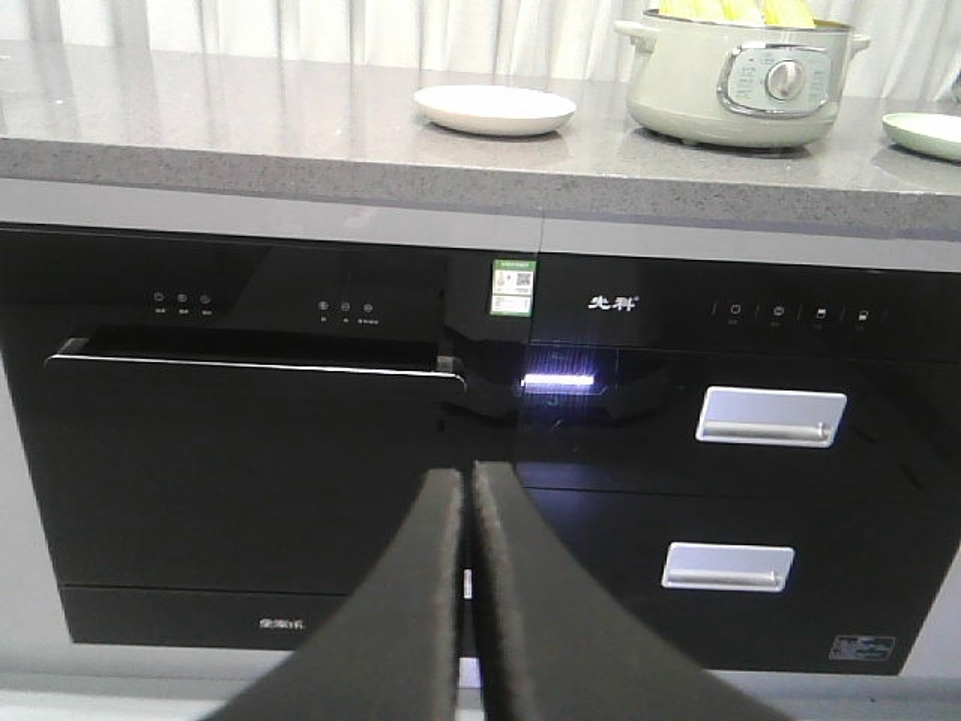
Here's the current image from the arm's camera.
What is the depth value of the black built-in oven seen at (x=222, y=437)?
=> Along the camera's viewing axis, the black built-in oven seen at (x=222, y=437) is 89.1 cm out.
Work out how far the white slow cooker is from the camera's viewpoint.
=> The distance from the camera to the white slow cooker is 81.1 cm.
